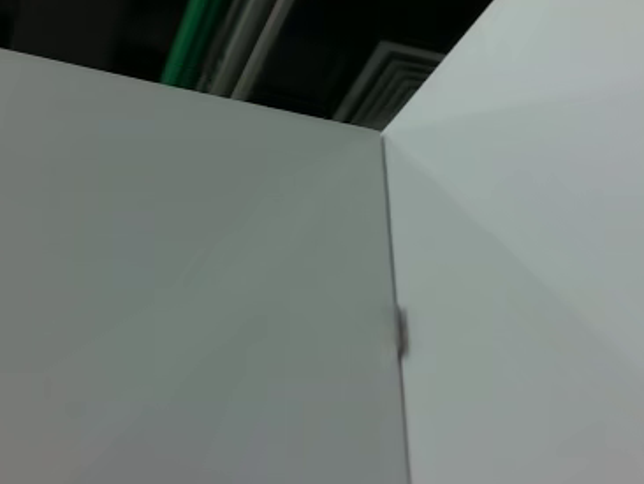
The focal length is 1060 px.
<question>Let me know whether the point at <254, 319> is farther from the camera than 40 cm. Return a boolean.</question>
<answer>true</answer>
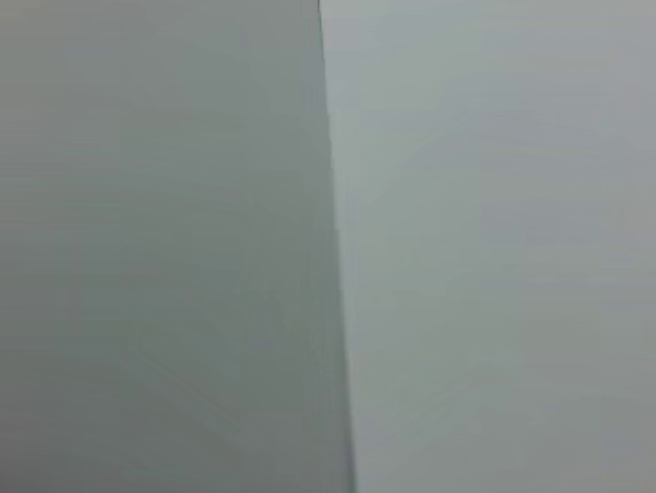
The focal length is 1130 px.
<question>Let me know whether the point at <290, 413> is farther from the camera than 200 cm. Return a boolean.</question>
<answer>false</answer>
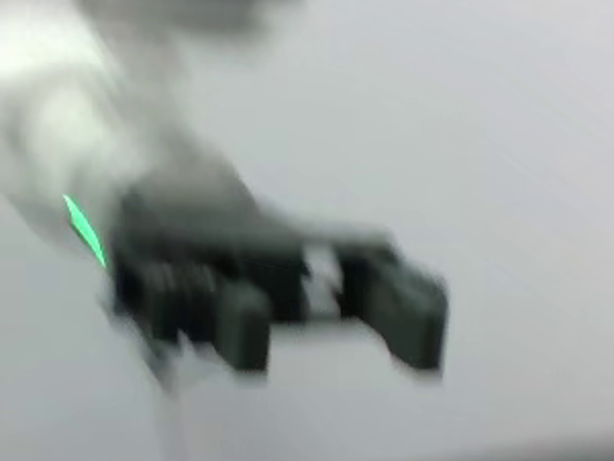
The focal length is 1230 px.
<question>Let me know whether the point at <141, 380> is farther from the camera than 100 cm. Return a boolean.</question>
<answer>false</answer>
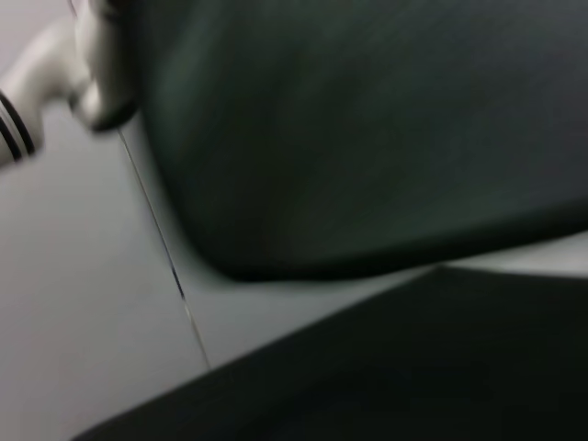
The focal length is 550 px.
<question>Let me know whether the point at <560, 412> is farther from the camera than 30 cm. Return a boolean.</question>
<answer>true</answer>
